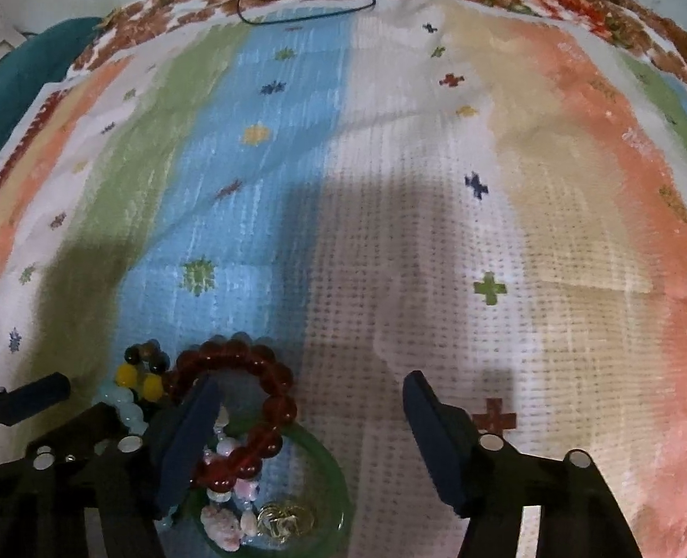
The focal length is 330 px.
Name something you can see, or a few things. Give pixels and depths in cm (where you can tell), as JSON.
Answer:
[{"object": "gold charm", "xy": [285, 519], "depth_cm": 10.5}, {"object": "cloth", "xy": [529, 217], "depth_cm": 15.1}, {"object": "green bangle", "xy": [333, 524]}, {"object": "shell bracelet", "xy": [221, 519]}, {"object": "dark red bead bracelet", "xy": [259, 371]}]

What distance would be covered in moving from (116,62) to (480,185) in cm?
57.1

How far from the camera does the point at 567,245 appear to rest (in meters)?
0.142

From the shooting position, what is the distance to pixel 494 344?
0.127 metres

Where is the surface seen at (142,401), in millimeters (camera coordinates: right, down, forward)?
(-99, 60, 131)

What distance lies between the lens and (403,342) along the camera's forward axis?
0.132 m

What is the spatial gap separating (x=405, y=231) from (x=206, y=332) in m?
0.106

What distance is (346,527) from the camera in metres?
0.101

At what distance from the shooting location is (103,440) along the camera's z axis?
0.110 m

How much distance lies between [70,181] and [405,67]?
0.319 m

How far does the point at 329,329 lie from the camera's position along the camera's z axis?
13.8 centimetres

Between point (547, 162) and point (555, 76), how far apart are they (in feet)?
0.505

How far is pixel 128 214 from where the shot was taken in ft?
0.619

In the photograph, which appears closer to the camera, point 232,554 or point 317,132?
point 232,554

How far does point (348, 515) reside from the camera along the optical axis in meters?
0.104

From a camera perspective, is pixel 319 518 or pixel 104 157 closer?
pixel 319 518

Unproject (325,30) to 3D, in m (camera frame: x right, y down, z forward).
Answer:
(-0.013, -0.261, 0.270)

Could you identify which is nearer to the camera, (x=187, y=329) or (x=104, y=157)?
(x=187, y=329)
